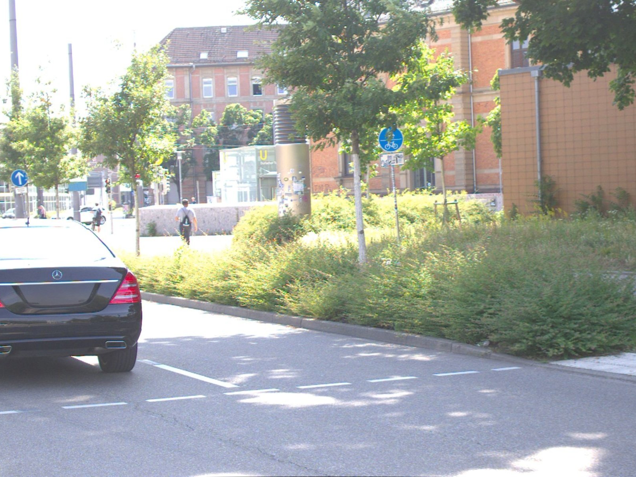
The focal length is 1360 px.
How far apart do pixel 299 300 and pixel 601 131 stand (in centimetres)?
2204

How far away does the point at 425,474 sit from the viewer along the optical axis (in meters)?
7.84

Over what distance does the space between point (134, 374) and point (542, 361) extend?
12.9 feet

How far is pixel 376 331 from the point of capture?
16.3 m

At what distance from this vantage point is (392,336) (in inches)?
627

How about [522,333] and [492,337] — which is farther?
[492,337]

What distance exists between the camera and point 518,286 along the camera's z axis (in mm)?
14291

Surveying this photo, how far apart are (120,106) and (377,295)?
40.5 feet

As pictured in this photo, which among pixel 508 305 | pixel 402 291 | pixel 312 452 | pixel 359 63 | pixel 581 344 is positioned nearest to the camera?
pixel 312 452

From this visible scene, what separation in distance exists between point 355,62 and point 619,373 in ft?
23.7

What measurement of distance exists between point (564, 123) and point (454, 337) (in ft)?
85.0

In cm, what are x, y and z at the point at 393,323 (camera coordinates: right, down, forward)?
(90, 101, 1630)

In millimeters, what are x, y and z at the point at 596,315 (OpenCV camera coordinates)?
(2767, 755, 13512)

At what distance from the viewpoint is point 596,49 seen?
24.0m

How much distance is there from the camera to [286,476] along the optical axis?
25.9 feet

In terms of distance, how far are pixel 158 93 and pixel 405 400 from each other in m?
17.6

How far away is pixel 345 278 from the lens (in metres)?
18.4

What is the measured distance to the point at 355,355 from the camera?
47.1 feet

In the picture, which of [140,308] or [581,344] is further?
[581,344]

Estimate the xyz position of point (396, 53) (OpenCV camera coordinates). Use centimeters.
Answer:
(101, -237, 1759)

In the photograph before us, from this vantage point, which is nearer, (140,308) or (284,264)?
(140,308)

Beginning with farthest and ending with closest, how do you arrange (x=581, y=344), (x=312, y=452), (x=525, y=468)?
(x=581, y=344) → (x=312, y=452) → (x=525, y=468)

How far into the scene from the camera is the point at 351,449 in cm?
876
